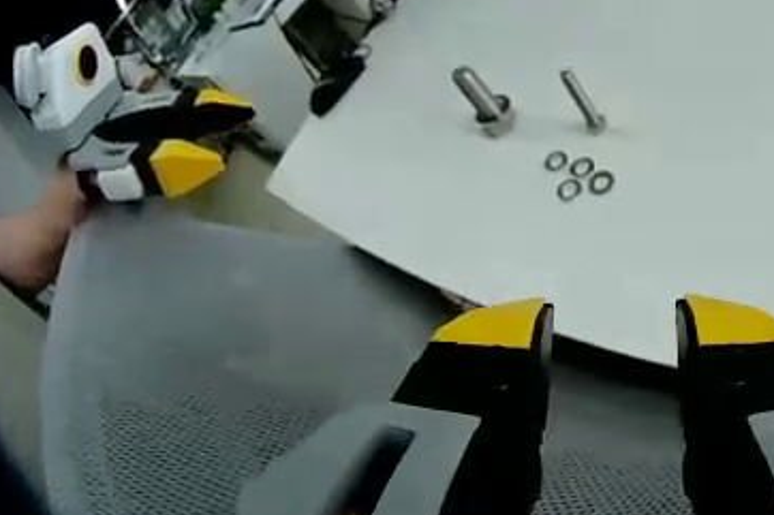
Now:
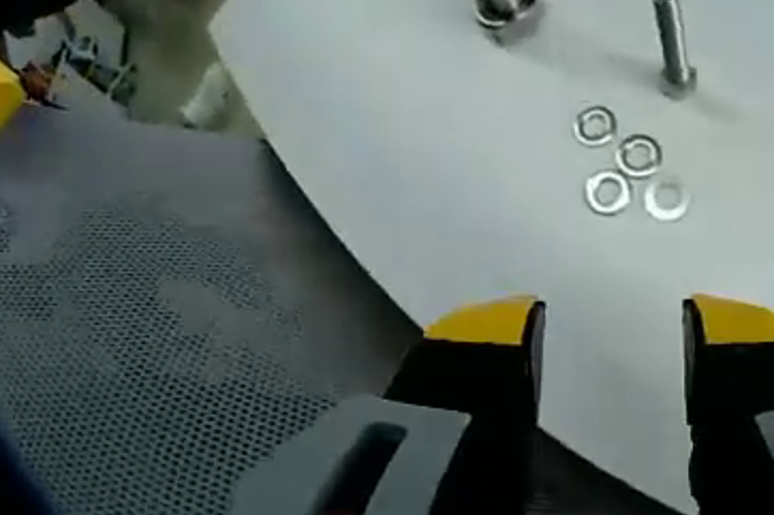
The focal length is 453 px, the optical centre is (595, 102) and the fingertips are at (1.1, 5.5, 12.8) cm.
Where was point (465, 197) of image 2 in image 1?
[489, 224]
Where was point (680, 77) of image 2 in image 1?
[594, 122]
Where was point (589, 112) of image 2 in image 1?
[551, 157]
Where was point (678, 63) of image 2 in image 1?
[590, 114]
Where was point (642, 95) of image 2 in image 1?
[579, 138]
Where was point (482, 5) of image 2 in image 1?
[478, 116]
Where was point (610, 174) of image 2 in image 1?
[568, 183]
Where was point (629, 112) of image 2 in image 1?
[574, 149]
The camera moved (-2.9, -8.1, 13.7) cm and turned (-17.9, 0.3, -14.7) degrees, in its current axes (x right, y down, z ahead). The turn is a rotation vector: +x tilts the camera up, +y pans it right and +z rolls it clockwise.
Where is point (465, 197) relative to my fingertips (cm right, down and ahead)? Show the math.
Match in image 1: (489, 224)
Lens distortion: small
With the camera's turn undone = (489, 224) rotated by (17.9, -0.3, 14.7) degrees = (480, 51)
Parallax in y = 51 - 197 = -146 px
Pixels from centre = 51 - 102 = -51 px
Depth = (focal length × move down - pixels from centre × move ahead) / parallax = (453 × (-8.1) - (-51) × 13.7) / (-146) = (-3669.3 - (-698.7)) / (-146) = -2970.6 / (-146) = 20.3 cm
Right of the camera ≈ -6.1 cm
Down from the camera ≈ 4.5 cm
From the fingertips = (right, down, depth) - fingertips = (-6.1, 4.5, 20.3) - (1.1, 5.5, 12.8) = (-7.2, -1.0, 7.5) cm
Between the fingers? no
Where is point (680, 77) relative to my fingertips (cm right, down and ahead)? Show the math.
Match in image 1: (594, 122)
Lens distortion: small
With the camera's turn undone = (594, 122) rotated by (17.9, -0.3, 14.7) degrees = (605, -22)
Parallax in y = -22 - 77 = -99 px
Pixels from centre = -22 - 102 = -124 px
Depth = (focal length × move down - pixels from centre × move ahead) / parallax = (453 × (-8.1) - (-124) × 13.7) / (-99) = (-3669.3 - (-1698.8)) / (-99) = -1970.5 / (-99) = 19.9 cm
Right of the camera = (x - centre x) × depth / focal length = (680 - 595) × 19.9 / 453 = 3.7 cm
Down from the camera = (y - centre y) × depth / focal length = (77 - 102) × 19.9 / 453 = -1.1 cm
From the fingertips = (right, down, depth) - fingertips = (3.7, -1.1, 19.9) - (1.1, 5.5, 12.8) = (2.6, -6.6, 7.1) cm
Between the fingers? no
